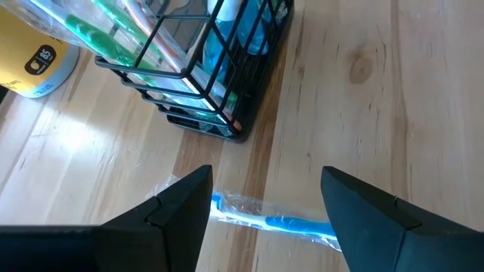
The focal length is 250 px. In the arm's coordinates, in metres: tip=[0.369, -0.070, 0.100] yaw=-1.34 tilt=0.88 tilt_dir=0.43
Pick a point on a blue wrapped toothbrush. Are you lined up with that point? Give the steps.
Blue wrapped toothbrush: at (280, 222)
Where the gripper would land if it went straight down: (283, 216)
Offset right in the image ≈ -0.003 m
Offset up in the image ≈ -0.004 m
Image right, in the arm's axes = (cos(yaw), sin(yaw)) = (cos(-1.34), sin(-1.34)) = (0.229, -0.973)
Image up, in the arm's axes = (-sin(yaw), cos(yaw)) = (0.973, 0.229)
Move = offset right * image right + offset up * image up = -0.003 * (0.229, -0.973) + (-0.004) * (0.973, 0.229) = (-0.005, 0.002) m
Goal = tip + move = (0.369, -0.070) + (-0.005, 0.002) = (0.364, -0.068) m
Length of the move = sqrt((-0.005)^2 + 0.002^2) = 0.005 m
Lined up (within 0.02 m)? 0.005 < 0.02, so yes
